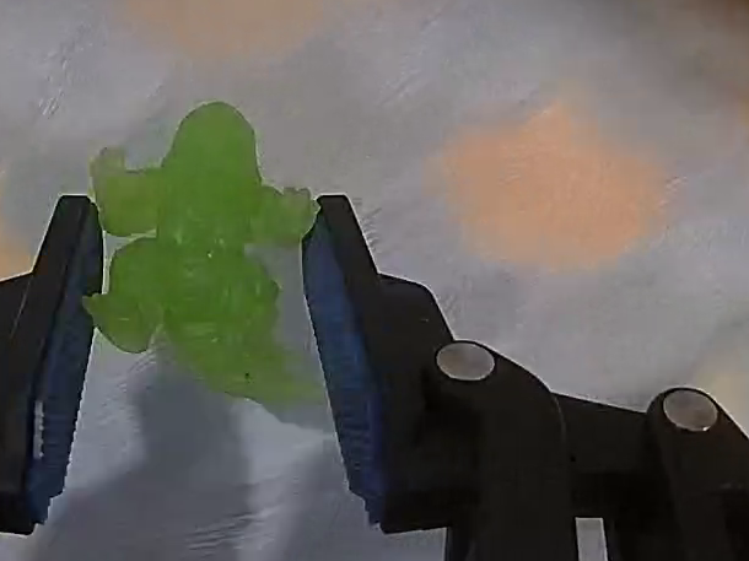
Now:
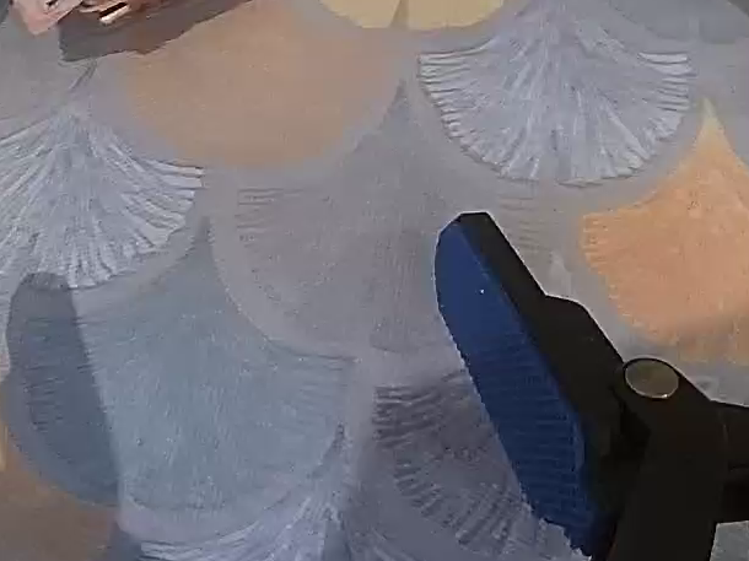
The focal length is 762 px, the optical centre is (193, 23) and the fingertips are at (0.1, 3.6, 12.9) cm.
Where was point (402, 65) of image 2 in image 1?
[340, 9]
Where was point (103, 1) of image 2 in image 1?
out of view
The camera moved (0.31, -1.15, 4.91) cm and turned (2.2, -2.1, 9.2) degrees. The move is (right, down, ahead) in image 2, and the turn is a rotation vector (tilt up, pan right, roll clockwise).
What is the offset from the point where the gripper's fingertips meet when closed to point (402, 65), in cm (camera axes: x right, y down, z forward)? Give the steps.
Match in image 1: (340, 9)
Lens distortion: small
Without the rotation = (340, 9) rotated by (-2.2, 2.1, -9.2) degrees = (367, 12)
Shift in y = 12 − 65 = -53 px
Pixels from centre = 12 − 23 = -11 px
Depth = (focal length × move down − pixels from centre × move ahead) / shift = (762 × (-1.15) − (-11) × 4.91) / (-53) = (-876.3 − (-54.01)) / (-53) = -822.29 / (-53) = 15.5 cm
Right of the camera ≈ 4.4 cm
Down from the camera ≈ 0.9 cm
From the fingertips = (right, down, depth) − fingertips = (4.4, 0.9, 15.5) − (0.1, 3.6, 12.9) = (4.3, -2.7, 2.6) cm
Is that point where the fingertips would close? no
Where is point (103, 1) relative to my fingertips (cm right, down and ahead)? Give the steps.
Match in image 1: out of view, so can't triangulate
Depth ≈ 15.3 cm
Right of the camera = (x − centre x) × depth / focal length = (103 − 193) × 15.3 / 762 = -1.8 cm
Down from the camera = (y − centre y) × depth / focal length = (1 − 23) × 15.3 / 762 = -0.4 cm
From the fingertips = (right, down, depth) − fingertips = (-1.8, -0.4, 15.3) − (0.1, 3.6, 12.9) = (-1.9, -4.0, 2.4) cm
Is that point where the fingertips would close? no
